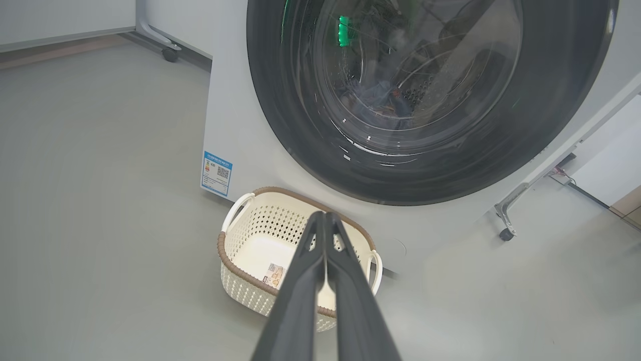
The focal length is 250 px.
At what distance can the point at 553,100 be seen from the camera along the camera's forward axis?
0.968 feet

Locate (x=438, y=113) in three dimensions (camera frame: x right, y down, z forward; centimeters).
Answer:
(18.7, -9.8, 38.2)

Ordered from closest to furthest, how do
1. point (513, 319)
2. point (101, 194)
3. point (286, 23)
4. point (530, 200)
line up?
point (286, 23) → point (101, 194) → point (513, 319) → point (530, 200)

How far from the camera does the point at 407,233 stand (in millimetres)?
516

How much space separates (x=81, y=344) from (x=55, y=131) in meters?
0.520

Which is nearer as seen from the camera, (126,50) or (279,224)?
(279,224)

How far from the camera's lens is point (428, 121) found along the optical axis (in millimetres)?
393

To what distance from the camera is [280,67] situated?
34.9 cm

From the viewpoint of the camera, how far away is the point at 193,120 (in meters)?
0.775

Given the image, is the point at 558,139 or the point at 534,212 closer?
the point at 558,139

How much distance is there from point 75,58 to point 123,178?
63.3 centimetres

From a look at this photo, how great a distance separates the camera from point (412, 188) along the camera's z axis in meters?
0.403

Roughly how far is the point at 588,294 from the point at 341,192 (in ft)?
4.203

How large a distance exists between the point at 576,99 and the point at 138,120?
92.9 cm

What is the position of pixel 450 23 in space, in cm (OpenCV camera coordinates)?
(17.5, -20.3, 31.8)

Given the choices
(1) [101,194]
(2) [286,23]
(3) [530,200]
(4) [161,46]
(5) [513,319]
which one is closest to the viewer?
(2) [286,23]

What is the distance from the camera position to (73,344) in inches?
12.31

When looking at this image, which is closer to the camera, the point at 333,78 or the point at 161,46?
the point at 333,78

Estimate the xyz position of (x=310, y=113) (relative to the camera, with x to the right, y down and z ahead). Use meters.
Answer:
(-0.016, -0.098, 0.386)

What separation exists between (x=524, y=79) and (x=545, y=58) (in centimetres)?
3.1

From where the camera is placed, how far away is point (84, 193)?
0.475 m

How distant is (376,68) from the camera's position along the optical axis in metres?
0.373

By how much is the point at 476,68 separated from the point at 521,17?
0.073 meters
